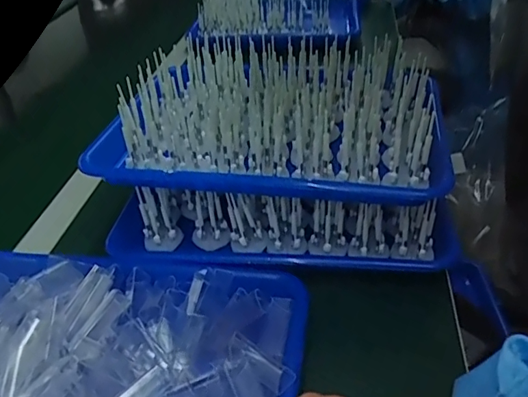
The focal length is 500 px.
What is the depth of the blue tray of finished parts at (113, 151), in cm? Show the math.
Endpoints: (84, 172), (446, 130)
Real size ≈ 36.0 cm
Apparent size = √((446 − 84)² + (172 − 130)²) = 364 px
Depth = focal length × real size ÷ apparent size = 500 × 36.0 ÷ 364 = 49.5 cm
